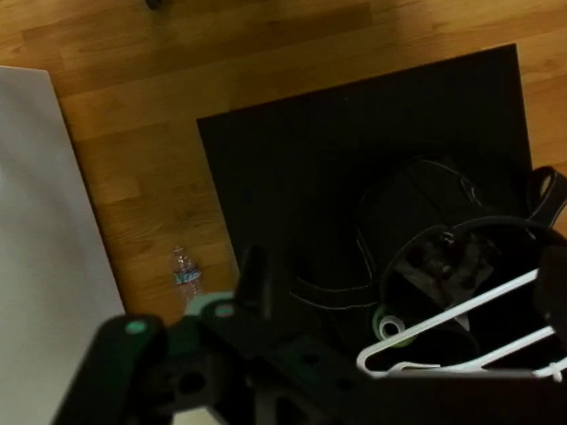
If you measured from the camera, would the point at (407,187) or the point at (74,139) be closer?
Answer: The point at (407,187)
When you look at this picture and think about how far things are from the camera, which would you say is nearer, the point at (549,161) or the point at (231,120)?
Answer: The point at (231,120)
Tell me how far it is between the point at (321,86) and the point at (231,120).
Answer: About 0.48 meters
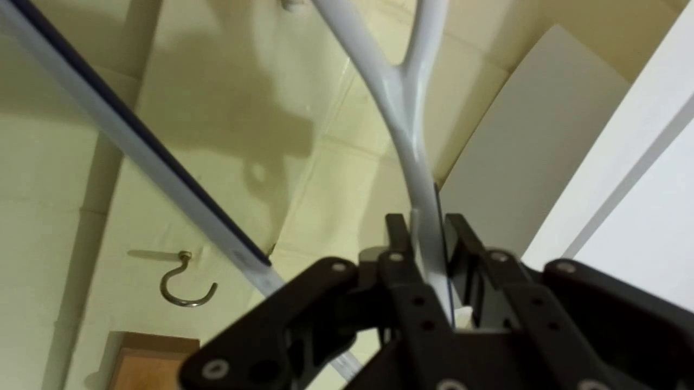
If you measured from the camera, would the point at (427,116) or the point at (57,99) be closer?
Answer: The point at (57,99)
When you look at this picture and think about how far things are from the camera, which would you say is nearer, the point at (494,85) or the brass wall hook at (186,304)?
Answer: The brass wall hook at (186,304)
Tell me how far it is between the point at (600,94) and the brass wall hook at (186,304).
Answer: About 0.24 meters
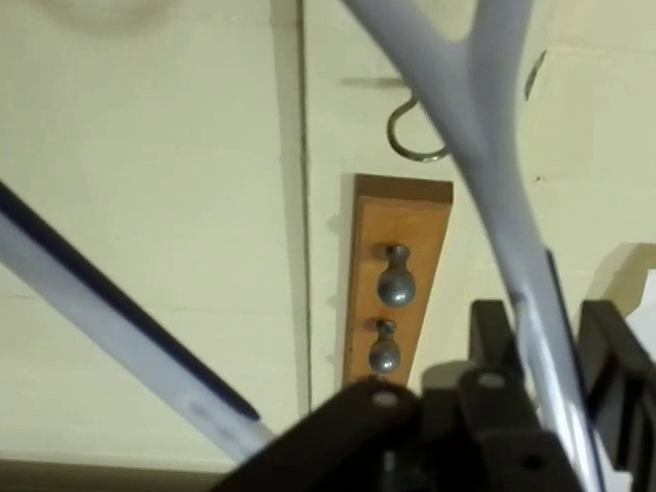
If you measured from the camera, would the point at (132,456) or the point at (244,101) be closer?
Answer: The point at (244,101)
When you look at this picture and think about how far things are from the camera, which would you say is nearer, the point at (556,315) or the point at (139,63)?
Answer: The point at (556,315)
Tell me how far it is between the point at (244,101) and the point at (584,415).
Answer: About 0.23 meters
